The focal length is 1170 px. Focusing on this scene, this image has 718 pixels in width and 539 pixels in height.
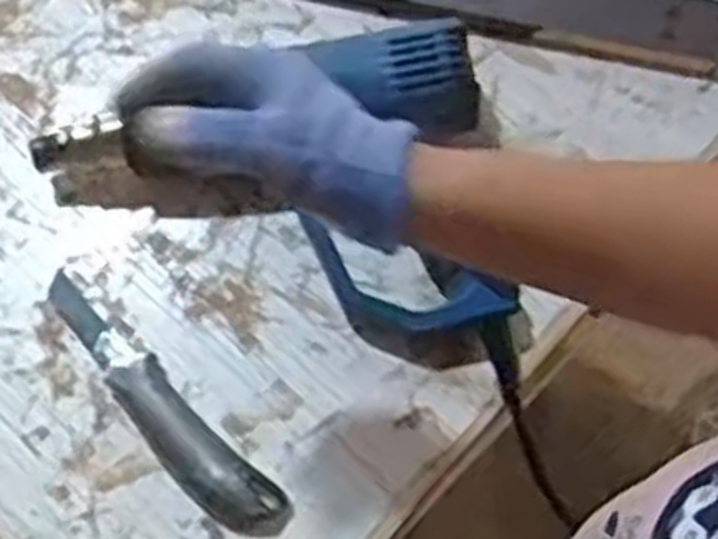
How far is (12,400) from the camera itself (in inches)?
28.28

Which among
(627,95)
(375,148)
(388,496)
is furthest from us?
(627,95)

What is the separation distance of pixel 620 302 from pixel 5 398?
397 millimetres

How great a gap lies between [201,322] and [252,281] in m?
0.042

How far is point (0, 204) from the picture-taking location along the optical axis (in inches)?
30.17

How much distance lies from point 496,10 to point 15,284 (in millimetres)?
372

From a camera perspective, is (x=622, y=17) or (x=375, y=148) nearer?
(x=375, y=148)

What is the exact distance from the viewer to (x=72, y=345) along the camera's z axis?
2.390ft

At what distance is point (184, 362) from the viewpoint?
73.1 centimetres

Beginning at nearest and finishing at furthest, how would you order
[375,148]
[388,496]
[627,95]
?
[375,148], [388,496], [627,95]

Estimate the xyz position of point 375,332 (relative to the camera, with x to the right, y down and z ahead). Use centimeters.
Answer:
(1.0, 3.9, 73.0)

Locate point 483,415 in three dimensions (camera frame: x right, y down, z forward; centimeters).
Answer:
(7.5, 8.8, 71.6)

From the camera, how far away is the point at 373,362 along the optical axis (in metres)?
0.726

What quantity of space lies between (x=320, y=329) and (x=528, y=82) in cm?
22.0

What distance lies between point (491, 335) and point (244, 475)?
173 millimetres

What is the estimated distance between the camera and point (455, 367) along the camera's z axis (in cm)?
72.3

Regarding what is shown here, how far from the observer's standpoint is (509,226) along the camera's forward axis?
50.0 centimetres

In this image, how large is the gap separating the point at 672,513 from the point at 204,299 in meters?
0.443

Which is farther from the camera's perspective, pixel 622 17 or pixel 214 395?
pixel 622 17

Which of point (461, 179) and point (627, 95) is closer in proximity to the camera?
point (461, 179)

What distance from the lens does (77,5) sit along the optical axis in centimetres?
81.6

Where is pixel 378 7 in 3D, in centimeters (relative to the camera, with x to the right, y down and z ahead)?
(1.4, -18.2, 80.6)

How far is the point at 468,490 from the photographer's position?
4.824ft
